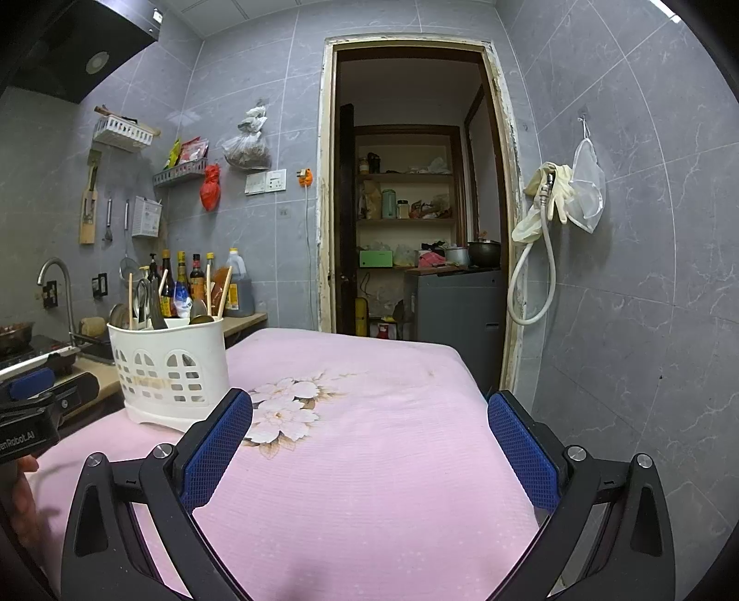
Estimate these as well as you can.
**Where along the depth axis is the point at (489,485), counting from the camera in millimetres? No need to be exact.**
Its depth is about 189 mm.

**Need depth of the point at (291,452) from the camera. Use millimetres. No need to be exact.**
The point at (291,452) sits about 255 mm away.

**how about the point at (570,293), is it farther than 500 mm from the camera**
Yes.

